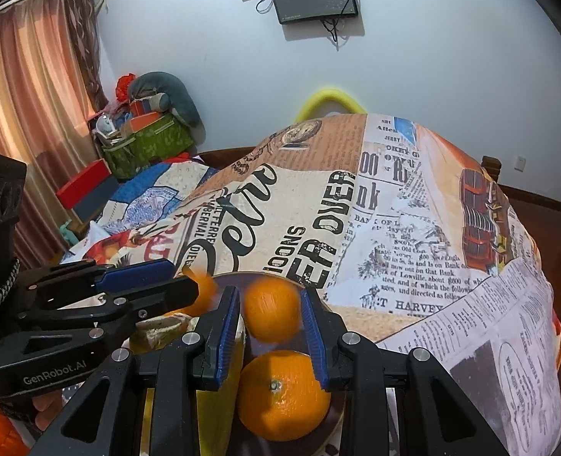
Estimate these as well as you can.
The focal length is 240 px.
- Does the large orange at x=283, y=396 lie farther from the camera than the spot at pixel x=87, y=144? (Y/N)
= N
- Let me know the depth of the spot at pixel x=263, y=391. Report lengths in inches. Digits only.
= 4.5
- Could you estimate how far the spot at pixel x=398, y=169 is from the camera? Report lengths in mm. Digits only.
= 356
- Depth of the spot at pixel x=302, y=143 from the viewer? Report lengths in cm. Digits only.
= 43.1
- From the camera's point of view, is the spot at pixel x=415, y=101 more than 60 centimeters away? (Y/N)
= Y
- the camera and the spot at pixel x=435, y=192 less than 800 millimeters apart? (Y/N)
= Y
